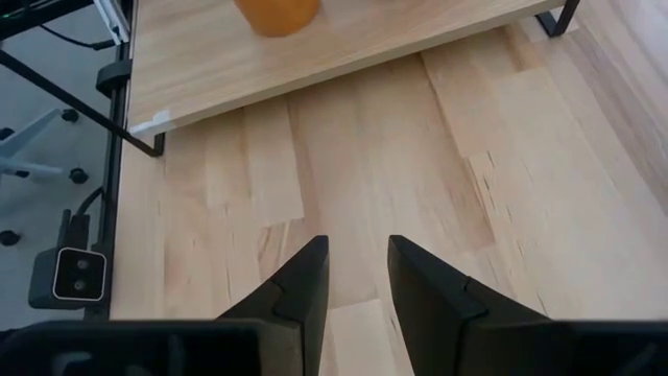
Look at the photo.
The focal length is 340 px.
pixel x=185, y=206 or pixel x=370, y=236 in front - pixel x=370, y=236
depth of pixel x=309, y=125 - 0.324 meters
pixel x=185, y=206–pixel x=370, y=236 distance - 0.181 meters
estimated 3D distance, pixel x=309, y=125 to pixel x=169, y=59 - 0.161 meters
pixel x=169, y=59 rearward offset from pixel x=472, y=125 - 0.054 meters
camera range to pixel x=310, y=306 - 0.063 meters
